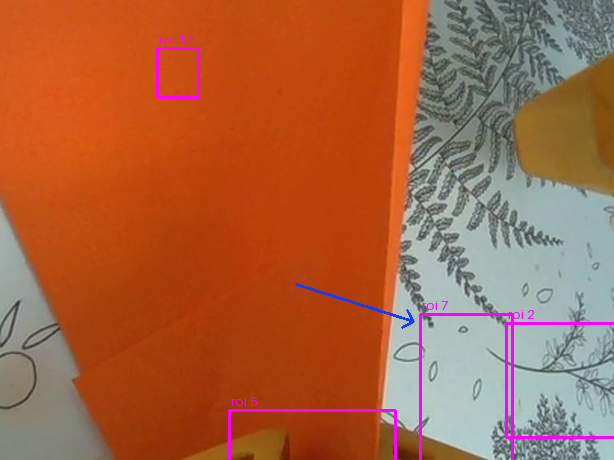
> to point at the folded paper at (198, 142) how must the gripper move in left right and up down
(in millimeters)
left by 24, up by 39
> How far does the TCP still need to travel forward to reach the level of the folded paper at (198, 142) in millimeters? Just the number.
40
